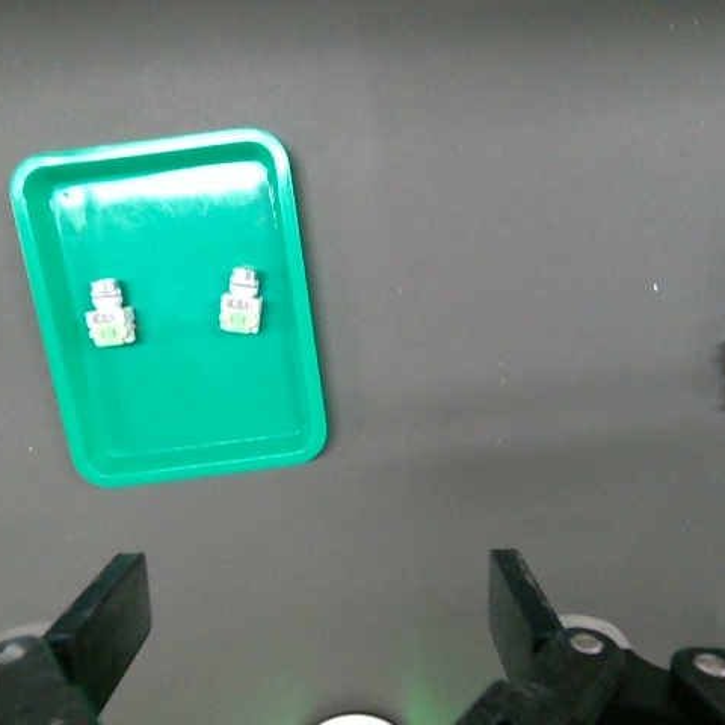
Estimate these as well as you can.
1. depth from camera for the green tray
[cm]
It's about 61.6 centimetres away.
2. Width across the green tray, please. [cm]
Best guess: 26.1 centimetres.
